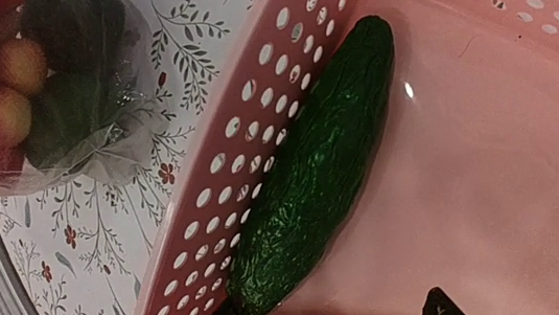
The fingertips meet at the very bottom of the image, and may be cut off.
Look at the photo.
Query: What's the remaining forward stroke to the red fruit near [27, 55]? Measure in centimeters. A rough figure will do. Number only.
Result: 8
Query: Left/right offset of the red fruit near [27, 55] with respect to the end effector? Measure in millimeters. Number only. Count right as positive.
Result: -165
